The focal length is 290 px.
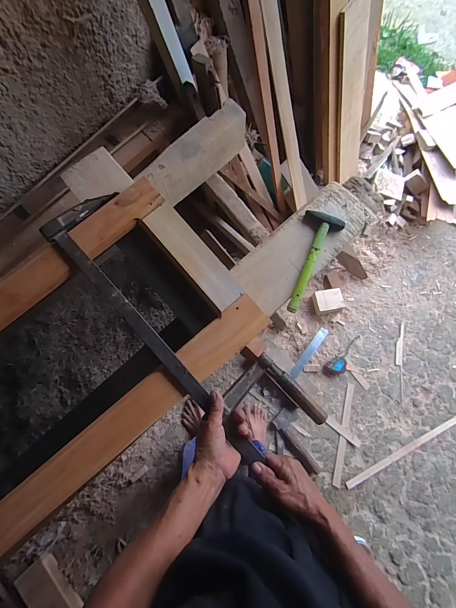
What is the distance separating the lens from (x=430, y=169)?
1293mm

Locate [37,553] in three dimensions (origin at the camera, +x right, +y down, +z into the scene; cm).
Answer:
(-71.9, 94.3, 110.2)

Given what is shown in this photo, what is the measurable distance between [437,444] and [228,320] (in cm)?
120.9

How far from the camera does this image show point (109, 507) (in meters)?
1.160

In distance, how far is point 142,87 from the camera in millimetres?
839

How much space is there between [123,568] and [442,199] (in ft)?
5.185

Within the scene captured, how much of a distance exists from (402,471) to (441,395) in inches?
14.02

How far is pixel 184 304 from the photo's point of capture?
584mm

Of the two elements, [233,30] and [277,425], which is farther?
[277,425]

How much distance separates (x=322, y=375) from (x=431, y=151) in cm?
112.7

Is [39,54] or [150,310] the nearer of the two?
[39,54]

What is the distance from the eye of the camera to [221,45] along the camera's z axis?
0.827m

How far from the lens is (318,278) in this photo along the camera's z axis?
1.332 m

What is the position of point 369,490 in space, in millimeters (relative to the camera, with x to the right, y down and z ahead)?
(575, 755, 1182)

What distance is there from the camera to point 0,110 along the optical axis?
0.648 metres

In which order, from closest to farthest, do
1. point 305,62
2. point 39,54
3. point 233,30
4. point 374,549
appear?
point 39,54 < point 233,30 < point 305,62 < point 374,549

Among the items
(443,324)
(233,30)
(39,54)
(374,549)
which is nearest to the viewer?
(39,54)

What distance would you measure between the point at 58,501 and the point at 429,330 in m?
1.447

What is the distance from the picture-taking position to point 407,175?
1365 mm

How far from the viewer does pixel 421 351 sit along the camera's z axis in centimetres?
128.2

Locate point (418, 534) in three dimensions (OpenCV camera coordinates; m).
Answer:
(0.750, 0.906, 1.147)

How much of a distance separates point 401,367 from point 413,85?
1.483 meters

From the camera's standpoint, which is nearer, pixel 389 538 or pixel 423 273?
pixel 389 538
